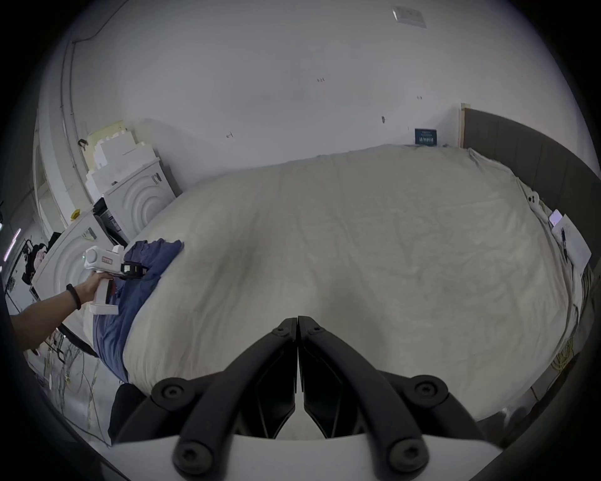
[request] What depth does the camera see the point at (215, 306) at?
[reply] 12.2 inches.
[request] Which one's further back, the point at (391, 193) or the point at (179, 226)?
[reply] The point at (179, 226).
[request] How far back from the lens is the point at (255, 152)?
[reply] 41.4 inches.
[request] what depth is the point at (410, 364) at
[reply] 6.7 inches.
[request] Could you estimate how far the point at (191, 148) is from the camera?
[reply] 40.7 inches.
